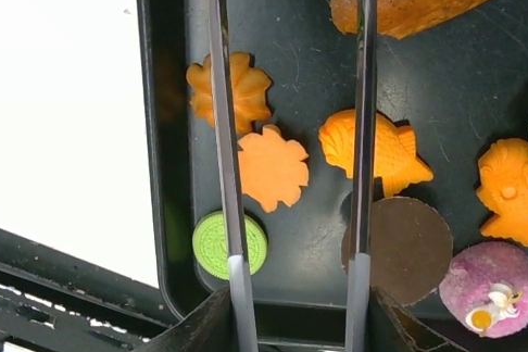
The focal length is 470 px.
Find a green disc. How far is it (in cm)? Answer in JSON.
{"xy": [210, 235], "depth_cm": 27.4}
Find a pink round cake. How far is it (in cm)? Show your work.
Position in the image: (488, 288)
Edges: (472, 331), (514, 246)
Span in the image = sqrt((514 - 472)^2 + (331 - 246)^2) = 95 px
True span: about 5.4 cm
Depth = focal length * true span / span in the image = 470 * 5.4 / 95 = 26.7 cm
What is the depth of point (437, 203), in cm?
26.6
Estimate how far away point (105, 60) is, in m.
0.243
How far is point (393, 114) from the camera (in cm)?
24.6
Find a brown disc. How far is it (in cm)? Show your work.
Position in the image: (411, 235)
Edges: (411, 198), (411, 304)
Span in the image = 304 - 198 = 106 px
True span: about 5.5 cm
Depth = focal length * true span / span in the image = 470 * 5.5 / 106 = 24.4 cm
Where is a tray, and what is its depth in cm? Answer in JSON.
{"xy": [465, 72], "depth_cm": 23.5}
